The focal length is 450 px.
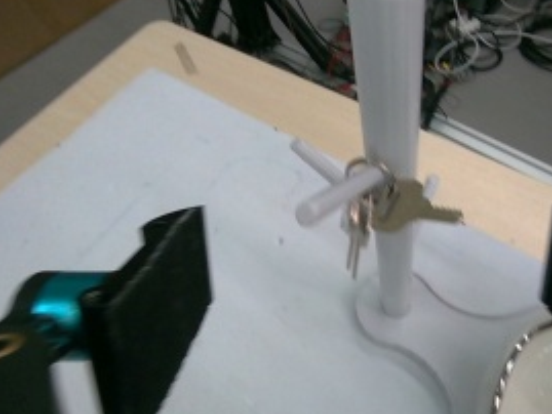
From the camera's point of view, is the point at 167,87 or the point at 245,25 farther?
the point at 245,25

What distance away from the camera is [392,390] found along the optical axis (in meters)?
0.290

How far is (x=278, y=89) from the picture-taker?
0.475 meters

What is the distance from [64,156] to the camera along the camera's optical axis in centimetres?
48.7

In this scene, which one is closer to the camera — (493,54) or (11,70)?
(493,54)

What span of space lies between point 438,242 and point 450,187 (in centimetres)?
6.8

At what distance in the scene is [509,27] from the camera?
1.283 meters

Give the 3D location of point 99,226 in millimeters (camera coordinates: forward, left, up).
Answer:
(427, 159, -18)

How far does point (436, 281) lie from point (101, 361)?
289 millimetres

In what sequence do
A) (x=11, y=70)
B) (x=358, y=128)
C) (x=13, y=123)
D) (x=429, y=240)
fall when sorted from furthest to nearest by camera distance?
(x=11, y=70) → (x=13, y=123) → (x=358, y=128) → (x=429, y=240)

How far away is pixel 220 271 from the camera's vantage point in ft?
1.218

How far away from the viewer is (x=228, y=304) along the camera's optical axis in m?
0.354

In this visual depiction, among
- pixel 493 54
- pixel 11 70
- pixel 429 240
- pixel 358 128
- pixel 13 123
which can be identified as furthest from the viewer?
pixel 11 70

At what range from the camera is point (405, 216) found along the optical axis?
0.175m

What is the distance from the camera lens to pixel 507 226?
13.43 inches

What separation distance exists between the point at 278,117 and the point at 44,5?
1.635 metres

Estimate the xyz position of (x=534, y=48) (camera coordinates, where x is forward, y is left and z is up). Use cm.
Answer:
(122.9, -75.8, 46.8)

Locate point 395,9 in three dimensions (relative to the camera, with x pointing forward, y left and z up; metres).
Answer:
(0.106, -0.029, 0.048)

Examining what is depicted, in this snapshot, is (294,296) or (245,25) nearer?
(294,296)

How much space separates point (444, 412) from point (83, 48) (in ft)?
5.995

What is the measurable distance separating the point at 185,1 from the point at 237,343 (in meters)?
1.030

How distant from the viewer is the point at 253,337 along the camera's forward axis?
335 mm

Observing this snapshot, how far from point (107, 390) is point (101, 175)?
16.58 inches
